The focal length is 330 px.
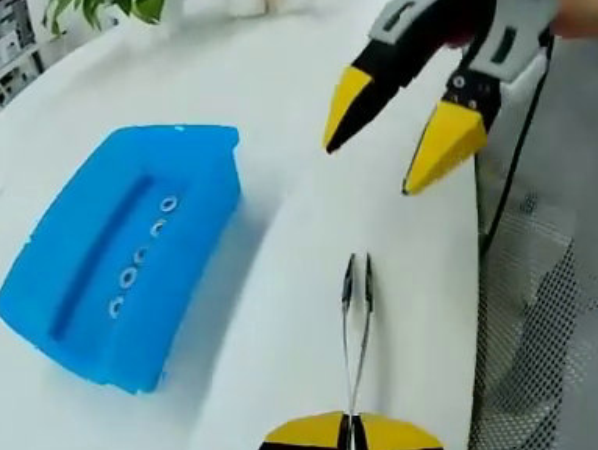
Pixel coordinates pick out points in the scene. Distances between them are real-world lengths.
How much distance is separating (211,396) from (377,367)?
0.288 ft

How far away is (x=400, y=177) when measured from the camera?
0.239 m

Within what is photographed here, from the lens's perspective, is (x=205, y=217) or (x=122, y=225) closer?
(x=205, y=217)

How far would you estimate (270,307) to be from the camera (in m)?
0.181

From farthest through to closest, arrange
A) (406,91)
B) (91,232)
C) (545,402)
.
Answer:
(406,91) > (91,232) > (545,402)

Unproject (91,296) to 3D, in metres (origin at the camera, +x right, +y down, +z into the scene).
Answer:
(-0.147, 0.045, 0.193)

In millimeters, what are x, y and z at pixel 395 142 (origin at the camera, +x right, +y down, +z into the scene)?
(81, -72, 268)

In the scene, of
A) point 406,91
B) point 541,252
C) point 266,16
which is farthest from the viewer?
point 266,16

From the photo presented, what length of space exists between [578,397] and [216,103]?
398 mm

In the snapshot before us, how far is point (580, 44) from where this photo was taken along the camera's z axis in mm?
159

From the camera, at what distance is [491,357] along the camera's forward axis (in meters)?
0.162

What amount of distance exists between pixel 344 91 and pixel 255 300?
0.126 metres

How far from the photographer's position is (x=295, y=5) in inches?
22.16

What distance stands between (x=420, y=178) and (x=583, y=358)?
130mm

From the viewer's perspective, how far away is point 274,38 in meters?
0.483

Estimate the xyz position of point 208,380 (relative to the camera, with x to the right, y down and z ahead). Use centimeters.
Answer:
(-5.1, 8.0, 15.6)

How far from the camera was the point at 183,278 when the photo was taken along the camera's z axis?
17.8 centimetres

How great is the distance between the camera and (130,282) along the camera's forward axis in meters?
0.197

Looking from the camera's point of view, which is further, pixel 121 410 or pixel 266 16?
pixel 266 16

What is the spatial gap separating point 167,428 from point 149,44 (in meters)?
0.704

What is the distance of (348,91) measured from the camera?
0.535 feet

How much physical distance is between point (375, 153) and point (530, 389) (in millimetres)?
207

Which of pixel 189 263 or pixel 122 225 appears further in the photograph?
pixel 122 225
